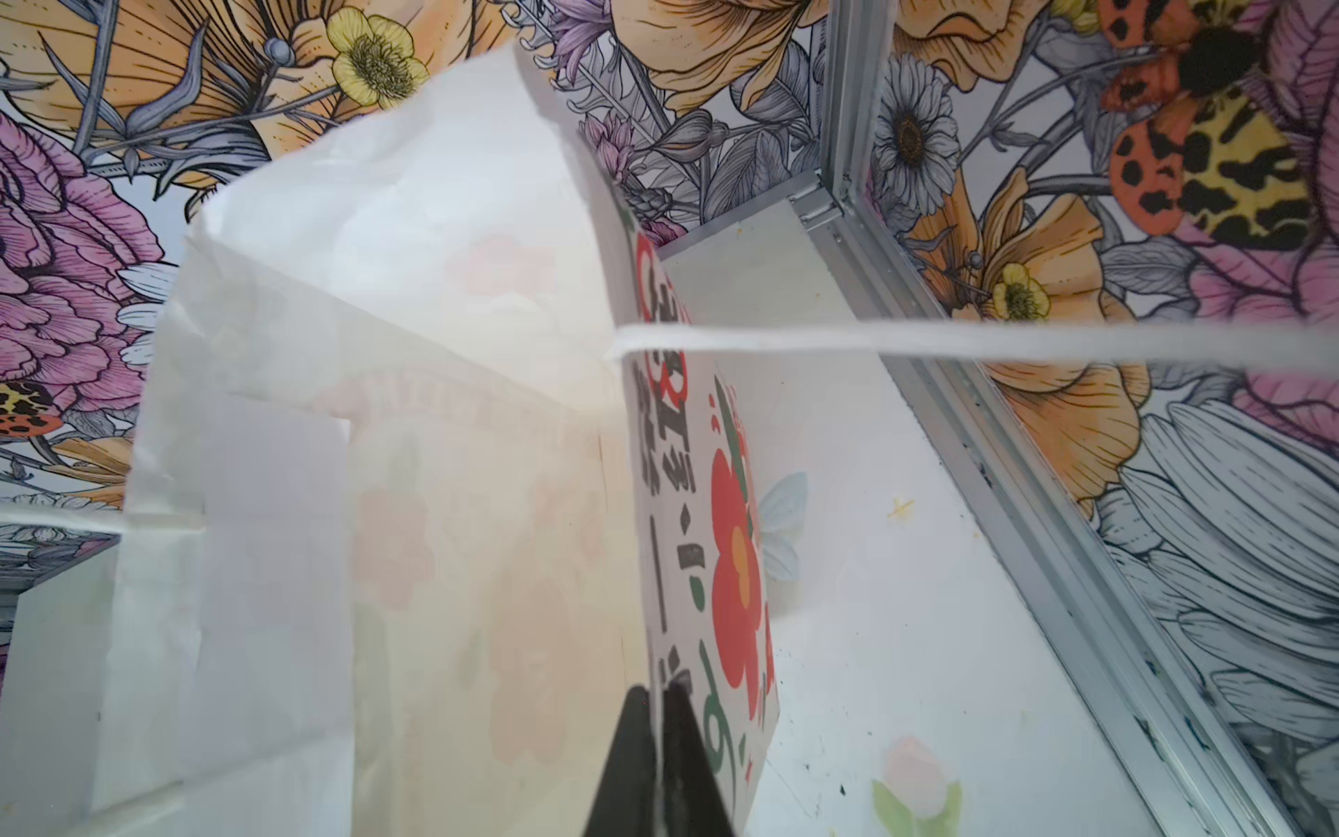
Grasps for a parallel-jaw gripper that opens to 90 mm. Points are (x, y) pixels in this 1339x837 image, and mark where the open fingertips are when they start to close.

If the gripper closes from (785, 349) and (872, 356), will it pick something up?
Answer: Yes

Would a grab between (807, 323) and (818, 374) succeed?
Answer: Yes

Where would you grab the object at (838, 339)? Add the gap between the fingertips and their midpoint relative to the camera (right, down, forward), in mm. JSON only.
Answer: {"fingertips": [[780, 353], [883, 333]], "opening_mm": 89, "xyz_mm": [158, -84, 425]}

